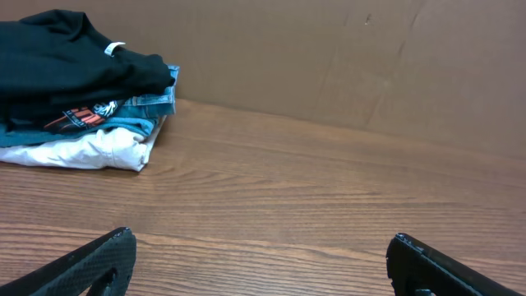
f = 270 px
**How should the TCP move, along its own three axes, to reach the black T-shirt at 66,49? Tell me briefly.**
28.2 cm to the left, 3.3 cm up and 33.1 cm forward.

**How far do the fingertips need to slide left or right to match up with the printed black shirt at 78,117? Reply in plain English.**
22.6 cm to the left to line up with the printed black shirt at 78,117.

**Is the white garment at 82,152 within a radius of 50 cm around the gripper fingertips? (yes/no)**
Yes

**Looking down the gripper's axis, how far ahead of the tips is the printed black shirt at 78,117? Tell me briefly.**
23.6 cm.

